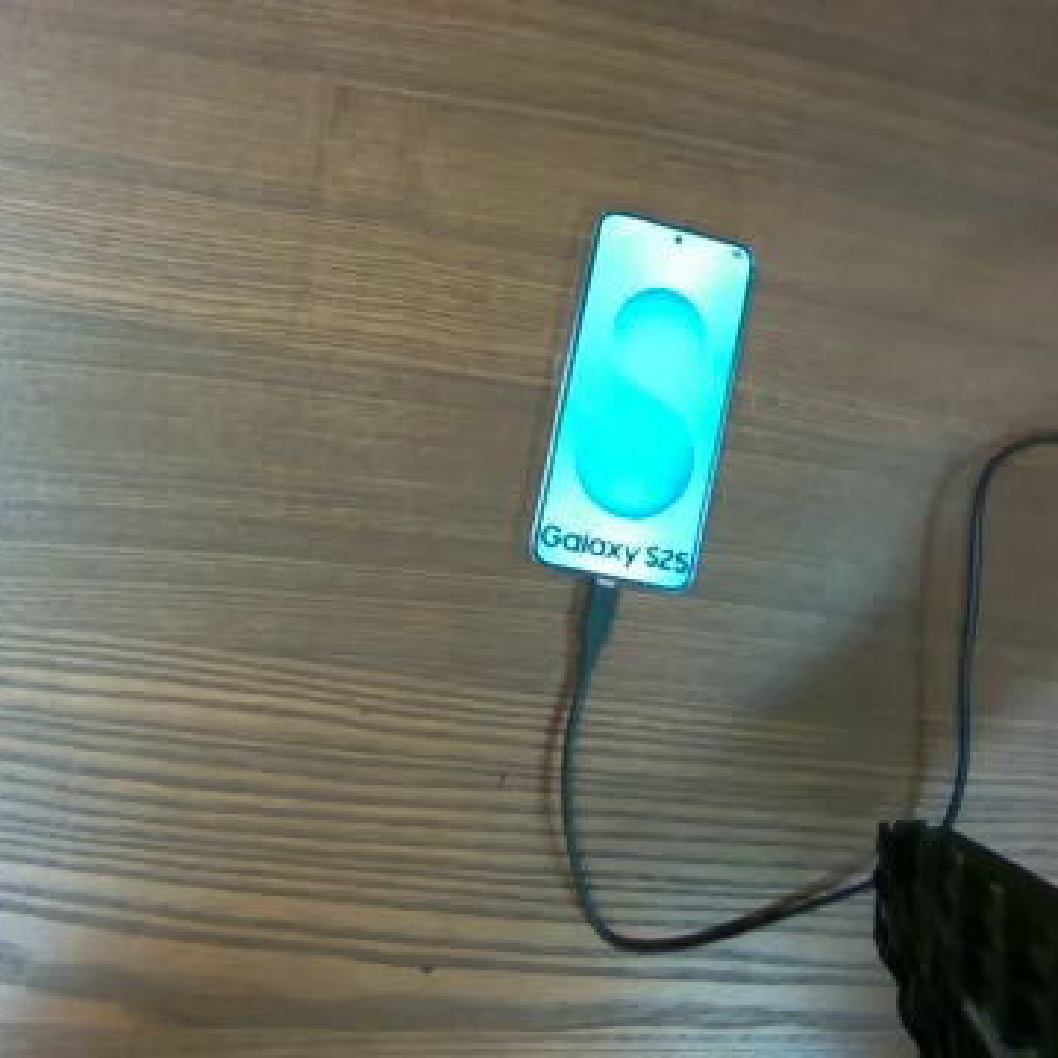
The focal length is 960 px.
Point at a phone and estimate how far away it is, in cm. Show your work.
Pixel: (636, 442)
Edge pixels: (609, 576), (678, 230)
Size in the image = √((678 - 609)² + (576 - 230)²) = 353 px
Actual size ≈ 14.4 cm
Depth = focal length · actual size / size in the image = 960 · 14.4 / 353 = 39.2 cm
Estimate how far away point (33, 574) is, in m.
0.354
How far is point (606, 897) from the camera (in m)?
0.403
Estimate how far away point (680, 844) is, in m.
0.408
